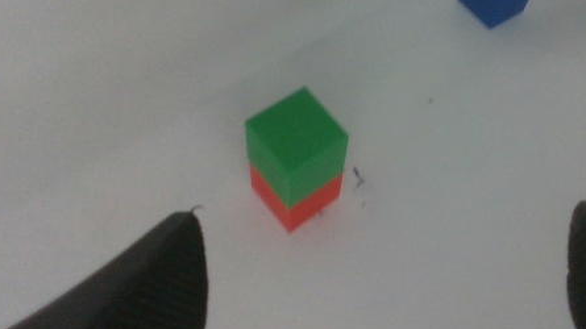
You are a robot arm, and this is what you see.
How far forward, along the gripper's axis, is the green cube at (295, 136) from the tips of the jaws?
26.6 centimeters.
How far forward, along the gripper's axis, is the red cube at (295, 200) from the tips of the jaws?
27.3 centimeters.
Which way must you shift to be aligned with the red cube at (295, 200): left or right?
Left.
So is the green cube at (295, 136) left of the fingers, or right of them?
Left.
